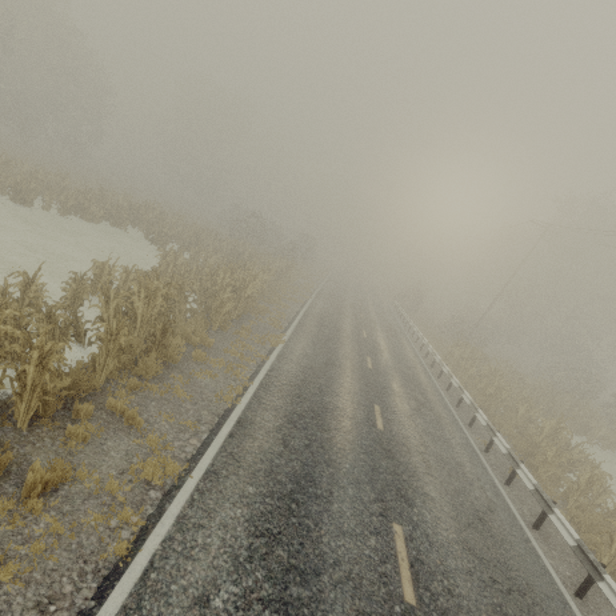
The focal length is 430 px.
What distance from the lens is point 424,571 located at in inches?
281

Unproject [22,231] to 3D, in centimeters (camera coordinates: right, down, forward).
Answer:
(-1305, -348, 1814)

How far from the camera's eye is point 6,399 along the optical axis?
688 centimetres

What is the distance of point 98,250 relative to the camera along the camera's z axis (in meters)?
20.8

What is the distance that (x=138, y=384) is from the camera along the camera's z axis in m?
8.68

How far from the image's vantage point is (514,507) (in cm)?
1151

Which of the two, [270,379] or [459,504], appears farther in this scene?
[270,379]

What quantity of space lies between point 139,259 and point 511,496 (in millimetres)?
19692

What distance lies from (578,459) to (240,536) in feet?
53.0

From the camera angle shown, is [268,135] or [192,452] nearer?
[192,452]

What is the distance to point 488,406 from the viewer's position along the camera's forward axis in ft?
65.8

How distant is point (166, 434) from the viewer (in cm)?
758

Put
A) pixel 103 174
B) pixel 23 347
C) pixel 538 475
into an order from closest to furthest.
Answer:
1. pixel 23 347
2. pixel 538 475
3. pixel 103 174

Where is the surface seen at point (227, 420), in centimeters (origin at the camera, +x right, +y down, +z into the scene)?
(-177, 242, 900)

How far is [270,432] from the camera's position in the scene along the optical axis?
921cm

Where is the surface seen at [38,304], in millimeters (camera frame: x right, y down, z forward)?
(-5775, -67, 8529)

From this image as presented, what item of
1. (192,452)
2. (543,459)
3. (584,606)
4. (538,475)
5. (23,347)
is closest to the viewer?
(23,347)

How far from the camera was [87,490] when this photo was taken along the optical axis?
226 inches

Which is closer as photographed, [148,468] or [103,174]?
[148,468]
